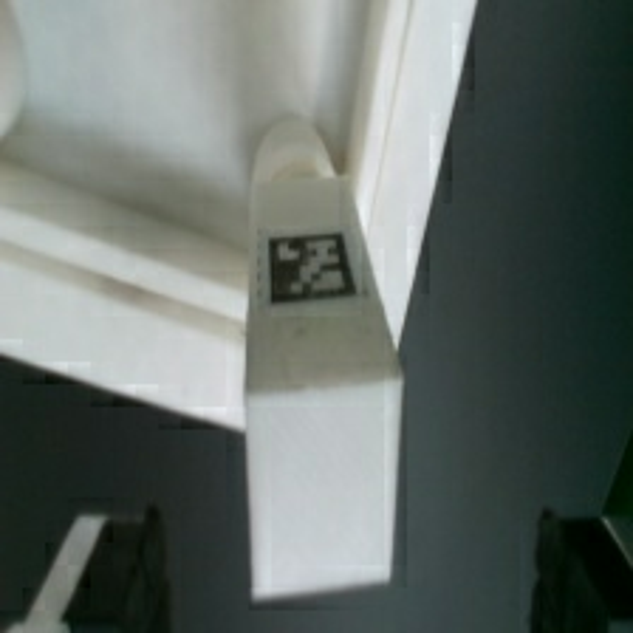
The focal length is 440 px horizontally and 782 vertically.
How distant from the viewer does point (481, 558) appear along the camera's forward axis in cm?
24.5

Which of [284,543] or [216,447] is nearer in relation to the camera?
[284,543]

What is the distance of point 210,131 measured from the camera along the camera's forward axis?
0.17m

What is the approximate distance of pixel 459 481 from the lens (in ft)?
0.76

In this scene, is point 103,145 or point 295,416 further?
point 103,145

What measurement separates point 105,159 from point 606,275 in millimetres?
221

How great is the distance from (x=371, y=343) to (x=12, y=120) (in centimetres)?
14.0

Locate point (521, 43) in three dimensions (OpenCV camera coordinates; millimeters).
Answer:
(80, -60, 180)

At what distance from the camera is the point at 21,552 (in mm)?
209

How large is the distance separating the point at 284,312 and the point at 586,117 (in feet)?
0.53

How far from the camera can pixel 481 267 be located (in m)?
0.20

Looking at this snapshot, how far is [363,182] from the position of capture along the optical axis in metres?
0.16

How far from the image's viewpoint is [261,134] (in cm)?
17.4

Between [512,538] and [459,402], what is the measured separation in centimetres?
6.3

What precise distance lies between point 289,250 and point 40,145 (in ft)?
0.37

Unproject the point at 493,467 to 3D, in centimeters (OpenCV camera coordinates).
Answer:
(8.9, 4.5, 23.1)

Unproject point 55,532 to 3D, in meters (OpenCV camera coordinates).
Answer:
(-0.124, 0.058, 0.209)

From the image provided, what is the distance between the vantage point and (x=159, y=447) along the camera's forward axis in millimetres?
205

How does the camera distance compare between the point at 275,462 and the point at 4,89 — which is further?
the point at 4,89

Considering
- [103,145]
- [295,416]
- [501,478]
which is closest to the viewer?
[295,416]

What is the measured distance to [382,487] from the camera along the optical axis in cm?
8.9

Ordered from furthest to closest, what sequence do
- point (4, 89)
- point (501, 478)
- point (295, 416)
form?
point (501, 478)
point (4, 89)
point (295, 416)

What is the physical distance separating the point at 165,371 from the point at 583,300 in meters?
0.19
